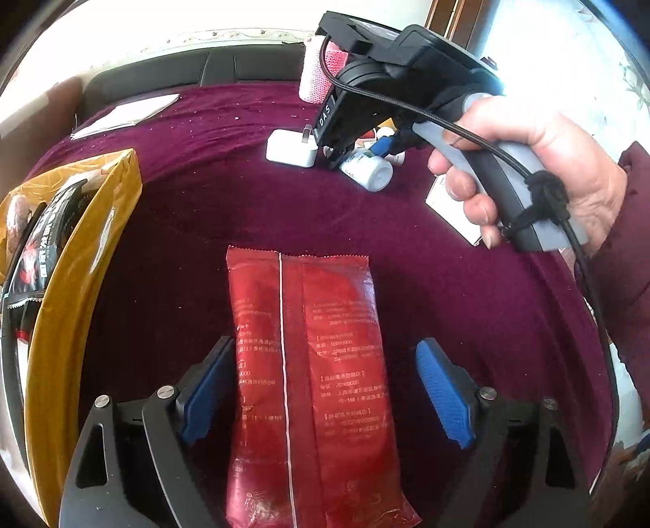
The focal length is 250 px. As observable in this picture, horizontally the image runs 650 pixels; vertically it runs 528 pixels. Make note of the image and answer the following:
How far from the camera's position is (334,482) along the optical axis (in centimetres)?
6.6

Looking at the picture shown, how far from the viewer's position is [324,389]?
8.9 centimetres

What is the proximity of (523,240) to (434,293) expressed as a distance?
80mm

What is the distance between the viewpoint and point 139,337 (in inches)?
4.08

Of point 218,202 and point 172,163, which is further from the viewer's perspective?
point 172,163

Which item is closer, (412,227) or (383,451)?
(383,451)

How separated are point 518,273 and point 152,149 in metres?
0.436

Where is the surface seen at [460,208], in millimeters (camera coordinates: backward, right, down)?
(-209, 129, -64)

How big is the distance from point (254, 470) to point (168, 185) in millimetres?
221

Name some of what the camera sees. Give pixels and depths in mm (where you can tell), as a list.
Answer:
- yellow cardboard box (81, 252)
- red foil packet (305, 365): 94 mm

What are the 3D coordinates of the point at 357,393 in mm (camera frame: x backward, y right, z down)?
(-90, 13, 47)

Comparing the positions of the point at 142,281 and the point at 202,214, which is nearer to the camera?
the point at 142,281

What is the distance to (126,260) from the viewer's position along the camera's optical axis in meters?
0.128

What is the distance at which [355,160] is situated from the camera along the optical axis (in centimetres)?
21.6

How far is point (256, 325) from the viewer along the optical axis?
3.91 inches

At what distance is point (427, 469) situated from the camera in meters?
0.091

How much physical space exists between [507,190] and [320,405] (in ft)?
0.419

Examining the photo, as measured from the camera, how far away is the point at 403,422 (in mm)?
106
